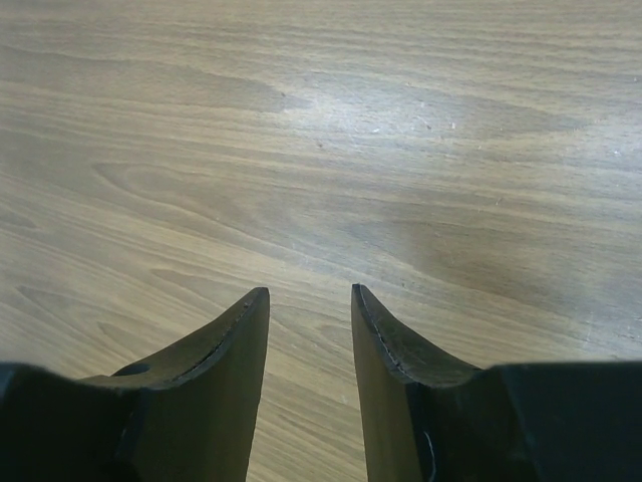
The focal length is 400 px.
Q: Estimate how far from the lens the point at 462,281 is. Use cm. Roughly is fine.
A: approximately 20 centimetres
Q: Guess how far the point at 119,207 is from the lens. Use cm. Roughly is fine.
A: approximately 30 centimetres
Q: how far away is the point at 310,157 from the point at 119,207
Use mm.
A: approximately 169 millimetres
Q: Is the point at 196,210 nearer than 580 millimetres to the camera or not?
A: yes
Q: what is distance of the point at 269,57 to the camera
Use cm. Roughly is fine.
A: approximately 22 centimetres
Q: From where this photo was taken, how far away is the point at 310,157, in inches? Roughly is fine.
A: approximately 9 inches
